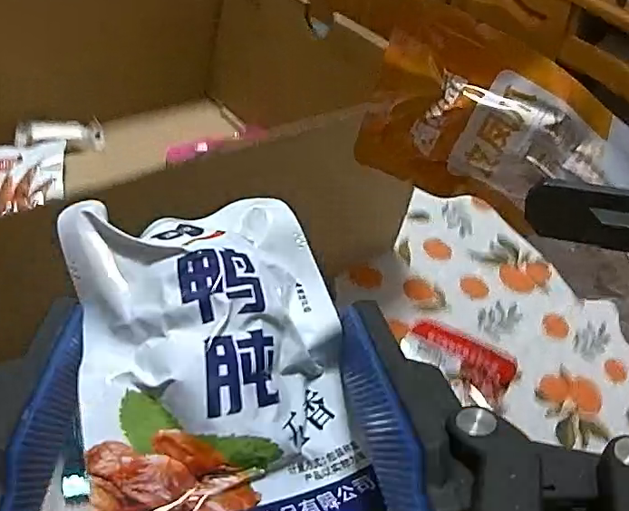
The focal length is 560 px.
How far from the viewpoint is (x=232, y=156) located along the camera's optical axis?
0.701ft

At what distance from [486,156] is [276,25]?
25.8cm

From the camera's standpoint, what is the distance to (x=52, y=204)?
17.4 centimetres

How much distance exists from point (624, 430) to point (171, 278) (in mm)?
297

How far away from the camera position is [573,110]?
15.6 cm

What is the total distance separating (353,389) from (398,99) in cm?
10.1

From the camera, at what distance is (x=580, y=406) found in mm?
295

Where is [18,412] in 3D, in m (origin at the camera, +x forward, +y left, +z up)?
(0.077, 0.045, -0.027)

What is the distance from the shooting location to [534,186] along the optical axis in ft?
0.524

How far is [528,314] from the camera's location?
0.342 meters

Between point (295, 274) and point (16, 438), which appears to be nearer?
point (16, 438)

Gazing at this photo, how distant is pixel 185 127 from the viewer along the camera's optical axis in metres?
0.428

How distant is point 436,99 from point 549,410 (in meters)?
0.209

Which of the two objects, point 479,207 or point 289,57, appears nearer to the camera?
point 289,57

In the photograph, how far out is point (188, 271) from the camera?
0.111 m

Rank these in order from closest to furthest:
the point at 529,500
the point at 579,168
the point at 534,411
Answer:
1. the point at 529,500
2. the point at 579,168
3. the point at 534,411

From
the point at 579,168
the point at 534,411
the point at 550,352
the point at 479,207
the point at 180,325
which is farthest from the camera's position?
the point at 479,207

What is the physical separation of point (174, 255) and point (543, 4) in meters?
1.390

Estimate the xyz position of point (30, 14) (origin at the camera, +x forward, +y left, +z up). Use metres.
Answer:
(0.326, 0.196, 0.166)

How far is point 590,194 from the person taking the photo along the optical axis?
15.0cm

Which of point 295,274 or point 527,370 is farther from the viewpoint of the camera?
point 527,370

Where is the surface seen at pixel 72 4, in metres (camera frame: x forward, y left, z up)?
(0.342, 0.171, 0.178)
